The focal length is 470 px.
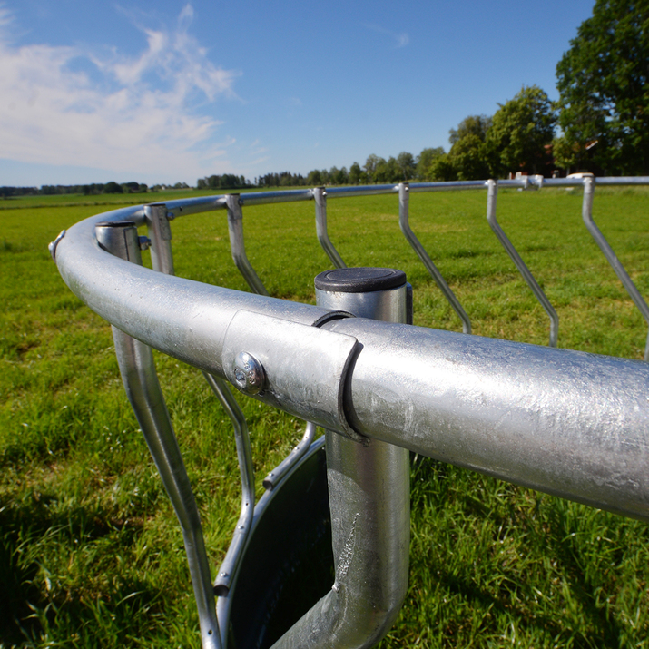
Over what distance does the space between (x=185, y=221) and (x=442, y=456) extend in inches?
1079

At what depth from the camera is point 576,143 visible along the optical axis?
41375 millimetres

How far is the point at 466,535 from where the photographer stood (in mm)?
1855

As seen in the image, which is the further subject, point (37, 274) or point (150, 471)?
point (37, 274)

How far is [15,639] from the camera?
63.7 inches

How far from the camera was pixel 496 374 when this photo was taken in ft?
0.85

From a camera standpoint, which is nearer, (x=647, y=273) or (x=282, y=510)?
(x=282, y=510)

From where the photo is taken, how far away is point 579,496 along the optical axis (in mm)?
247

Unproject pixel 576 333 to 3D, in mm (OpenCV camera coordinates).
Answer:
(2390, 86, 4430)

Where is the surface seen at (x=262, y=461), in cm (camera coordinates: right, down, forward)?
(-33, 73, 250)

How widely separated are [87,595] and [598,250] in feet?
34.3

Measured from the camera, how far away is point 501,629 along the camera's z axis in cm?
154

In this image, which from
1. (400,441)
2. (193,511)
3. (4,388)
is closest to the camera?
(400,441)

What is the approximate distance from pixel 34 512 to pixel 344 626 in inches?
81.1

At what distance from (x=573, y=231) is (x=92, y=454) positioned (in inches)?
536

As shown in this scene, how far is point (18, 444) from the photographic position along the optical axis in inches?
103

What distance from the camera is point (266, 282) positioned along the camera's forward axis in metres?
7.12

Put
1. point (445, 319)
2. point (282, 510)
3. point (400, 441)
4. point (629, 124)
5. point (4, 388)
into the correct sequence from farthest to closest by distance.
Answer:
1. point (629, 124)
2. point (445, 319)
3. point (4, 388)
4. point (282, 510)
5. point (400, 441)

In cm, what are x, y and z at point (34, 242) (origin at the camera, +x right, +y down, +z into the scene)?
(-969, -274, 1566)

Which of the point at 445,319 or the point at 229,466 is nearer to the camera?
the point at 229,466

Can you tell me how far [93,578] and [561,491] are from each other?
2.06 meters

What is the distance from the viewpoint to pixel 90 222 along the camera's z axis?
2.94 feet

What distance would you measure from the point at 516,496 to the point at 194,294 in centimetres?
213
